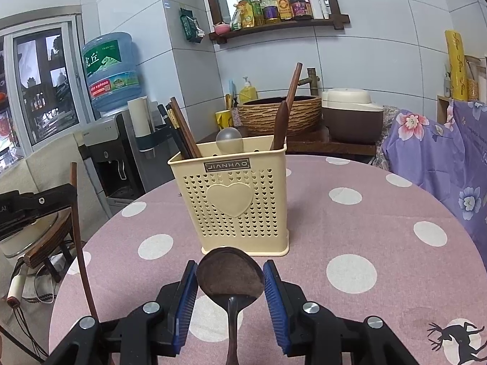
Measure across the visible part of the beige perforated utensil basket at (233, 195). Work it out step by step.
True span ≈ 12.9 cm
Edges: (183, 198), (285, 195)
Span in pixels = √((285 − 183)² + (198 − 195)²) = 102 px
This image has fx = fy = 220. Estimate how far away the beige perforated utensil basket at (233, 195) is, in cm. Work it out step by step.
Depth = focal length × true span ÷ span in pixels = 220 × 12.9 ÷ 102 = 27.8 cm
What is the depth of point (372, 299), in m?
0.205
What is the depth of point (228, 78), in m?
1.131
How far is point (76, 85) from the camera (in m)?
0.820
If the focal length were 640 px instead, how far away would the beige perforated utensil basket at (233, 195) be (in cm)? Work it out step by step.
Depth = focal length × true span ÷ span in pixels = 640 × 12.9 ÷ 102 = 80.9 cm
